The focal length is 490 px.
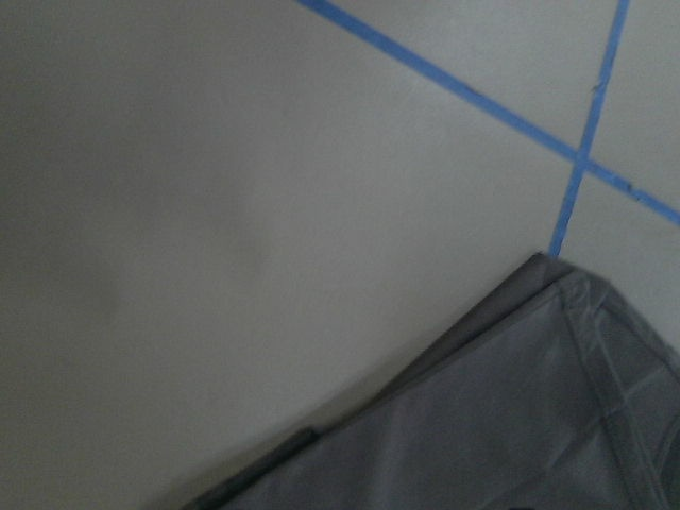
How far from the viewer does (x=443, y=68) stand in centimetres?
31.5

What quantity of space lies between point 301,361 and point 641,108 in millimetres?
326

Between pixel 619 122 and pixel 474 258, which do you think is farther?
pixel 619 122

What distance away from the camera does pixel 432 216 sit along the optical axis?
31.1cm

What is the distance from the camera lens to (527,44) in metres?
0.34

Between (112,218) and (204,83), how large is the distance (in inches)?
3.33

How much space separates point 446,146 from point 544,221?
91 mm

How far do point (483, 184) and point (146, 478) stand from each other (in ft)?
0.86

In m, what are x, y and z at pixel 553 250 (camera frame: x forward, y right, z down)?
(0.344, 0.148, -0.005)

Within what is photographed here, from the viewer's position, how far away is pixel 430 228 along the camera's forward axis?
310 mm

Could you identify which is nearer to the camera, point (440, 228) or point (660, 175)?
point (440, 228)

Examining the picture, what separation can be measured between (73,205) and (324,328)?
0.470 ft

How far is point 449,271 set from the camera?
31.4 cm

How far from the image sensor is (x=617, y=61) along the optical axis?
0.37m

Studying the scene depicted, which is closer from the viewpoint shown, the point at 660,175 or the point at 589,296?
the point at 589,296

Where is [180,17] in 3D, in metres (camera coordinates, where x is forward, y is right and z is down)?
(0.255, -0.083, -0.124)

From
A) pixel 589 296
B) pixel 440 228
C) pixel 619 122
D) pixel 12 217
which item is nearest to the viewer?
pixel 12 217

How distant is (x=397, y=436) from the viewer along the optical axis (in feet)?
0.95

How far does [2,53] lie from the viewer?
22.7 cm

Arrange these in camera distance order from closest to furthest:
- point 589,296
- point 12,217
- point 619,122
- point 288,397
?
point 12,217
point 288,397
point 589,296
point 619,122

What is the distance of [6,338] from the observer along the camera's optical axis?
0.23 meters

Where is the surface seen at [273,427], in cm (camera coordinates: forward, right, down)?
(27.0, -3.7, 9.3)

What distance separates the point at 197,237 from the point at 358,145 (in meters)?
0.11
